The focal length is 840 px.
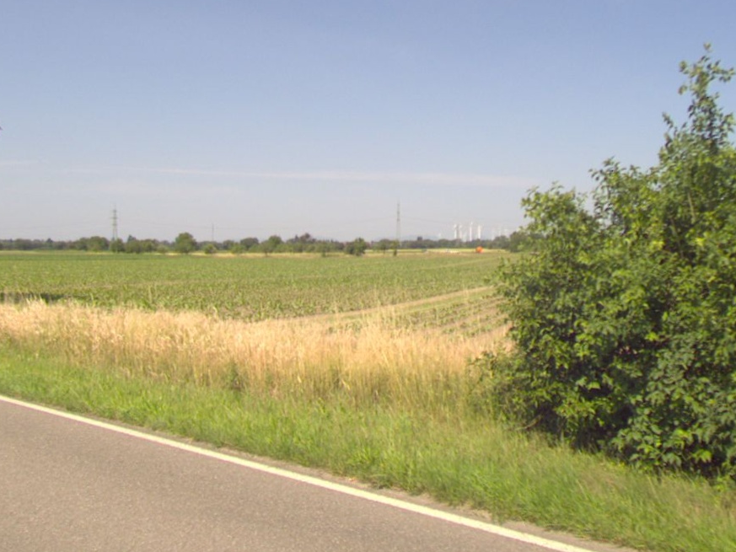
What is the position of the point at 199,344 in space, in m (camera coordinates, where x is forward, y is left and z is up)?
(9.66, 1.93, -0.75)

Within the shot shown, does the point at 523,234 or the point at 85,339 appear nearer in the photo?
the point at 523,234

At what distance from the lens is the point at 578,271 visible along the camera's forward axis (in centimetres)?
638

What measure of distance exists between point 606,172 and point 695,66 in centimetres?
201

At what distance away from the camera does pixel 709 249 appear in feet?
19.6

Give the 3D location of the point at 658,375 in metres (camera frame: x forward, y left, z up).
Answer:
(14.70, -4.99, -1.64)

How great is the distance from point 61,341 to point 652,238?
8.30 metres

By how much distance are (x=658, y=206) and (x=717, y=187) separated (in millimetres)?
852

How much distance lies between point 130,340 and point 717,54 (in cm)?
790

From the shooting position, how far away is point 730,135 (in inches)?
220

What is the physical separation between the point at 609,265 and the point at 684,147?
1.06 metres

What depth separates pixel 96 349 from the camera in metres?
11.1

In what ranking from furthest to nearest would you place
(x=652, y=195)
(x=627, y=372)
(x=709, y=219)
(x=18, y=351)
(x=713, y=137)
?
(x=627, y=372) → (x=18, y=351) → (x=652, y=195) → (x=709, y=219) → (x=713, y=137)

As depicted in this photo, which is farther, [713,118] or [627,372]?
[627,372]

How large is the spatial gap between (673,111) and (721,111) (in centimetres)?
71

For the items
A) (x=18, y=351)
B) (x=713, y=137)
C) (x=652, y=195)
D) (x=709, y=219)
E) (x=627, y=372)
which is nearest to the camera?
(x=713, y=137)

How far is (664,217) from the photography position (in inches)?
249

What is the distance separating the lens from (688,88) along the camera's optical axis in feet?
17.9

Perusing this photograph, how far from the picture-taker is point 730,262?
5.51m

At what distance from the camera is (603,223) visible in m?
6.20

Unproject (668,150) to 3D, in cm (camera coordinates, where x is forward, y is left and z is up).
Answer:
(637, -228, 93)

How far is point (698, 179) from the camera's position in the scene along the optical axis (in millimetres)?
5920

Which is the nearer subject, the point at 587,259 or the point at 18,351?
the point at 587,259
